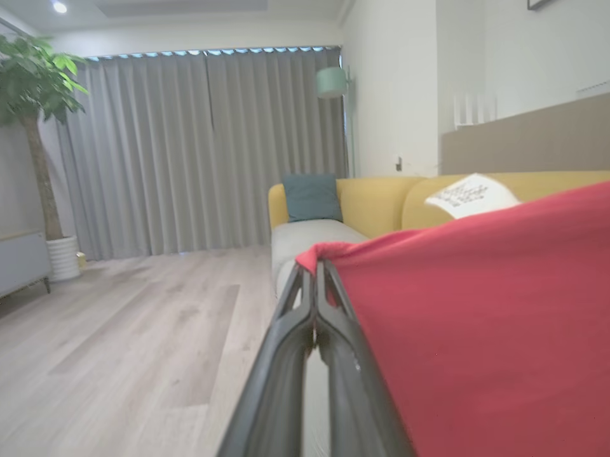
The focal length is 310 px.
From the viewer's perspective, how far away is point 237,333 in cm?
150.1

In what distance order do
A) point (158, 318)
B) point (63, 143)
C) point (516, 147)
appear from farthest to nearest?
point (63, 143) → point (158, 318) → point (516, 147)

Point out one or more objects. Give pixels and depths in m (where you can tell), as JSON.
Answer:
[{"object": "garment", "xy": [527, 304]}, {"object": "teal cushion", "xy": [311, 196], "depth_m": 2.610}, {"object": "wooden floor", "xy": [96, 356], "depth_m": 1.372}, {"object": "potted tree", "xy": [25, 101], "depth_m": 2.440}]

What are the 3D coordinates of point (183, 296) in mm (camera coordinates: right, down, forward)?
(-821, 460, 2101)

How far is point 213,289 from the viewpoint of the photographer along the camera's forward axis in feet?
7.186

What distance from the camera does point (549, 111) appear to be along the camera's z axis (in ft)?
3.301

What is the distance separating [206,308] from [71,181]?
2534 mm

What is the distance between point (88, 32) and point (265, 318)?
11.344ft

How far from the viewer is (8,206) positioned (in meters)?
2.460

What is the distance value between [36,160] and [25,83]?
592mm

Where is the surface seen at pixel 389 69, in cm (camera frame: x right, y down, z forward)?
(60.2, -113.2, 222.8)

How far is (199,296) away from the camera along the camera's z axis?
2.053m

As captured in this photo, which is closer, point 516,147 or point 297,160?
point 516,147

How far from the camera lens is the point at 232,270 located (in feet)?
8.621

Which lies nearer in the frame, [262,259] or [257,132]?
[262,259]

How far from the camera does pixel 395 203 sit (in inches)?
61.18

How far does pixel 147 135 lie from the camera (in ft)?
10.860

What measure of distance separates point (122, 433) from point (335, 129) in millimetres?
3319
